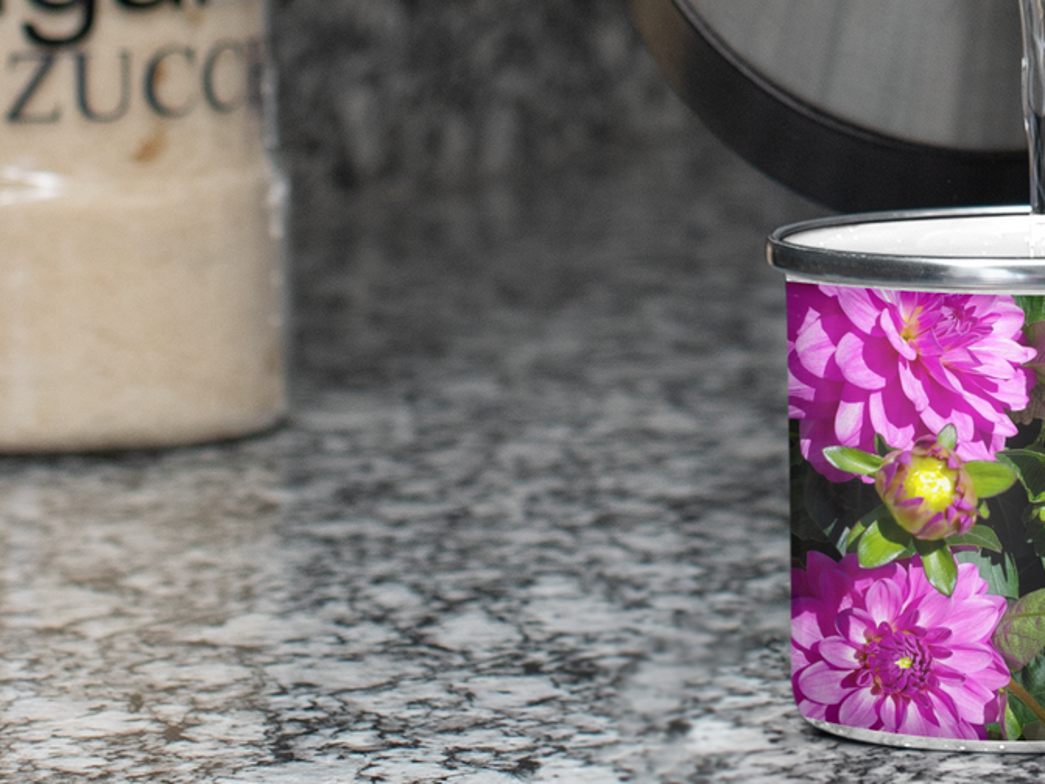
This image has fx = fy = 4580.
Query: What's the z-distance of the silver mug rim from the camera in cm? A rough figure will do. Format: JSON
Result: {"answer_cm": 73}
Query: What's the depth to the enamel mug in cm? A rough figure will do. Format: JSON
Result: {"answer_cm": 74}
